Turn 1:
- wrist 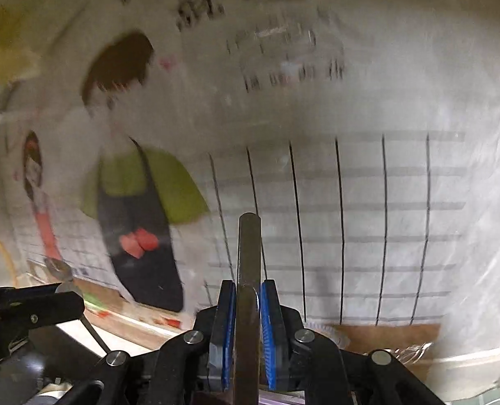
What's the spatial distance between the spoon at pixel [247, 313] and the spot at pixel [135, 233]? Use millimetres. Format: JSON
{"answer_mm": 267}

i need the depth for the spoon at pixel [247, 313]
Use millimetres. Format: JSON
{"answer_mm": 114}

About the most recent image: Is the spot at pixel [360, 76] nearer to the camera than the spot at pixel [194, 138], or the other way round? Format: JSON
{"answer": "spot at pixel [360, 76]"}

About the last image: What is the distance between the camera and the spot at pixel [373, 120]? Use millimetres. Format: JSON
{"answer_mm": 186}

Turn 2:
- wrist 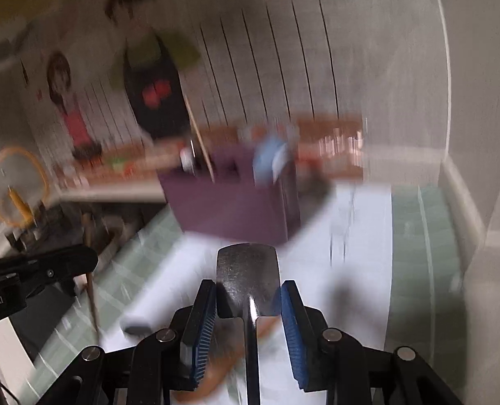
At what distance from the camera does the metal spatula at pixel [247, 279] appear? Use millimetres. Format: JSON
{"answer_mm": 126}

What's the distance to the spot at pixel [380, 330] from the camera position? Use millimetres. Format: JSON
{"answer_mm": 192}

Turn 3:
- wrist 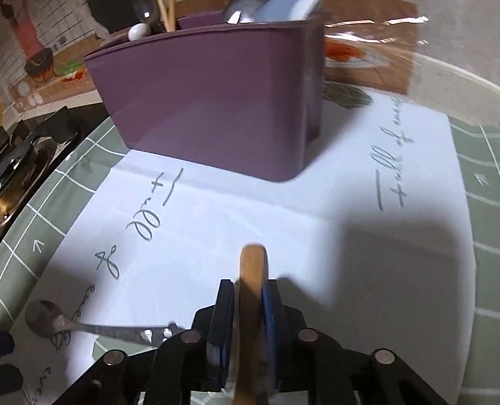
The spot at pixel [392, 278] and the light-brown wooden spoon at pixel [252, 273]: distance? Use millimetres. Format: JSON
{"answer_mm": 79}

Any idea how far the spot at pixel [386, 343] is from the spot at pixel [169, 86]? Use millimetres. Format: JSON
{"answer_mm": 194}

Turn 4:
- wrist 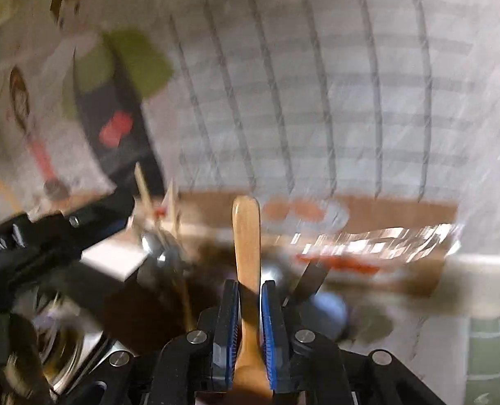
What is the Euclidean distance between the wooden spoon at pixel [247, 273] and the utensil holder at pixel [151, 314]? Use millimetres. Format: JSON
{"answer_mm": 134}

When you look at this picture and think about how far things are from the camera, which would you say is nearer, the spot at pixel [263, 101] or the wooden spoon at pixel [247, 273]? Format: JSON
{"answer": "wooden spoon at pixel [247, 273]"}

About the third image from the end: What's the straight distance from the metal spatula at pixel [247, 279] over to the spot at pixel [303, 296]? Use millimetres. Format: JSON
{"answer_mm": 150}

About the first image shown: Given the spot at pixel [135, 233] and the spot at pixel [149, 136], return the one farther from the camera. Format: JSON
{"answer": "spot at pixel [135, 233]"}

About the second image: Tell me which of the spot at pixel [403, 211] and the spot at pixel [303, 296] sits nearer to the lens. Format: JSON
{"answer": "spot at pixel [303, 296]"}

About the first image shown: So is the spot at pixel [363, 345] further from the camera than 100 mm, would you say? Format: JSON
{"answer": true}

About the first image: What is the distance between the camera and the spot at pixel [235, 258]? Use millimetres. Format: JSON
{"answer_mm": 271}

